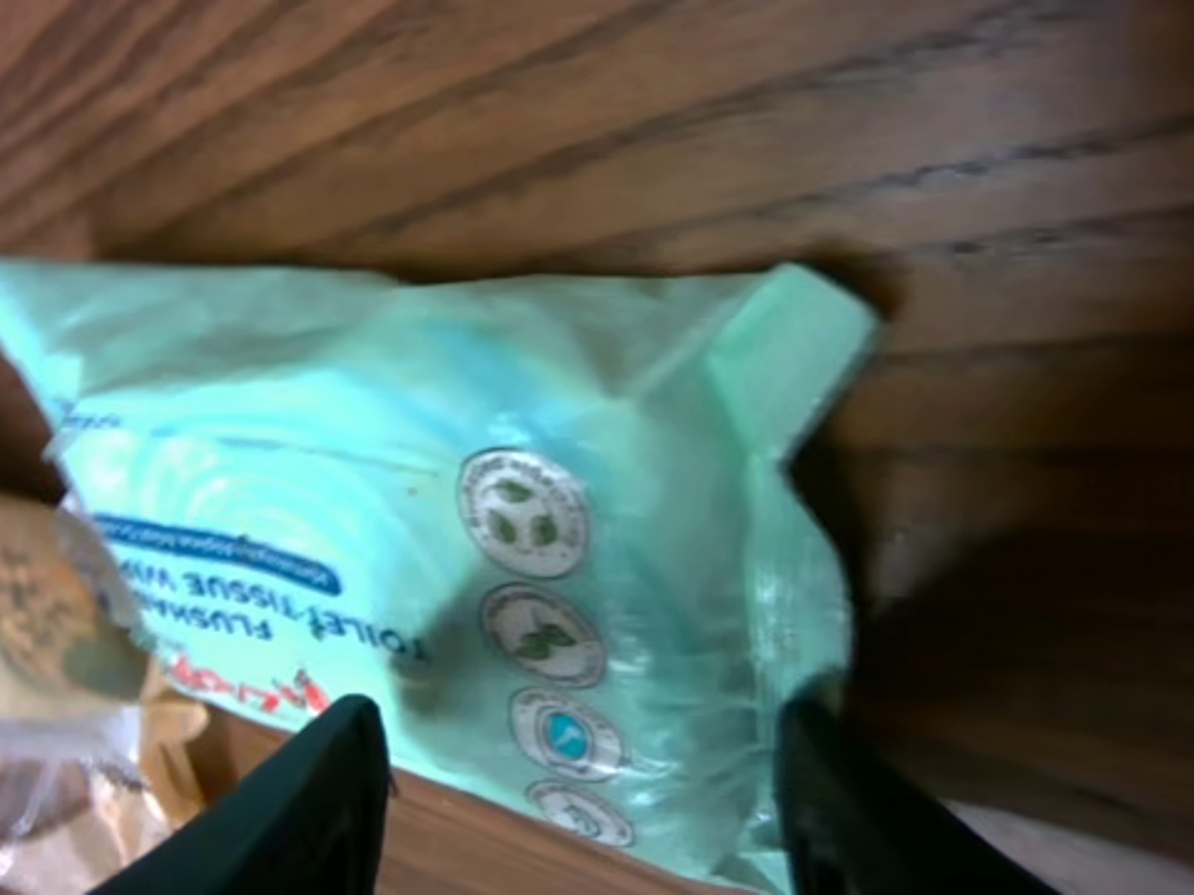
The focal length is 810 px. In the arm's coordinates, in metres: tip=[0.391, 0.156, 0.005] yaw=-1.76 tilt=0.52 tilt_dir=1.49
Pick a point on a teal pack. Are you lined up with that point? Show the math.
Teal pack: pixel (434, 488)
Going straight down, the gripper lands at: (588, 740)
Offset right in the picture ≈ -0.014 m
Offset up in the picture ≈ 0.033 m
Picture right, in the arm's axes = (cos(yaw), sin(yaw)) = (cos(-1.76), sin(-1.76)) = (-0.188, -0.982)
Picture up, in the arm's axes = (-sin(yaw), cos(yaw)) = (0.982, -0.188)
Move = offset right × picture right + offset up × picture up = -0.014 × (-0.188, -0.982) + 0.033 × (0.982, -0.188) = (0.035, 0.008) m
New position = tip + move = (0.391, 0.156) + (0.035, 0.008) = (0.426, 0.164) m
Length of the move = √(0.035² + 0.008²) = 0.036 m
Lined up (within 0.02 m)? 0.036 ≥ 0.02, so no
